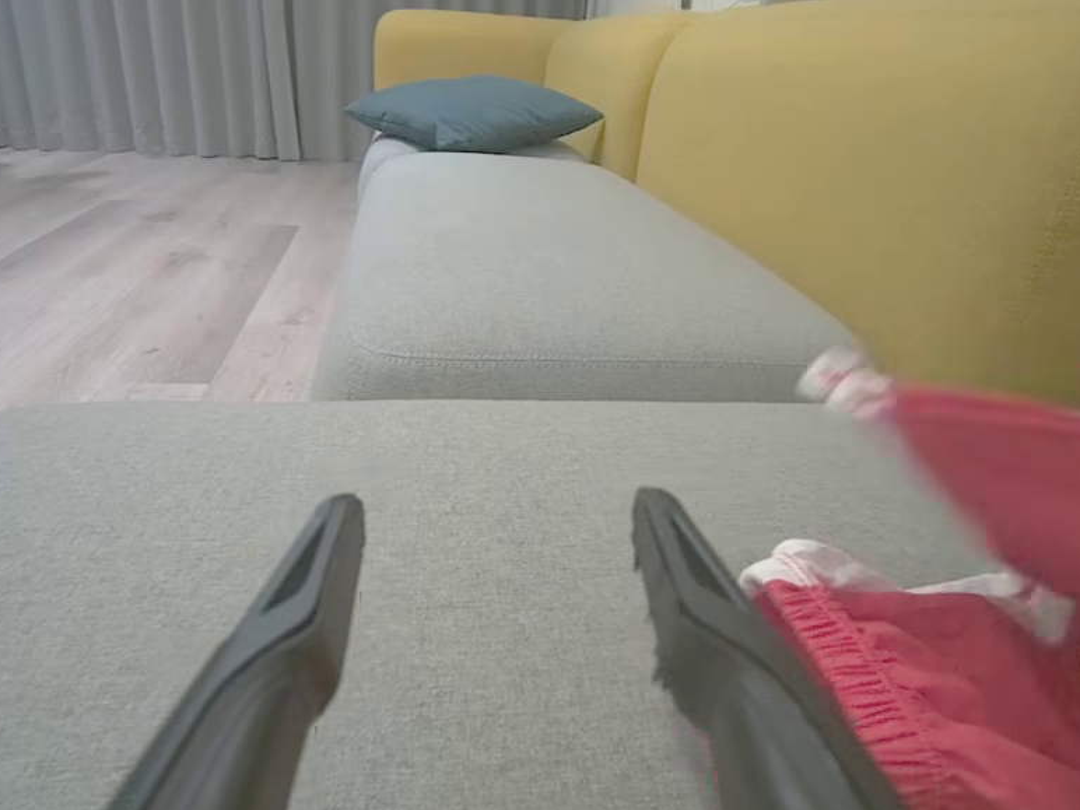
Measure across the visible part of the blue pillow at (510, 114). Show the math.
True size ~ 65.6 cm
Edge pixels: (347, 114), (602, 114)
Size in the image = 602 - 347 = 255 px
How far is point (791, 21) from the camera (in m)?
0.999
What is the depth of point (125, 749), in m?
0.213
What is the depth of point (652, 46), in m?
1.505
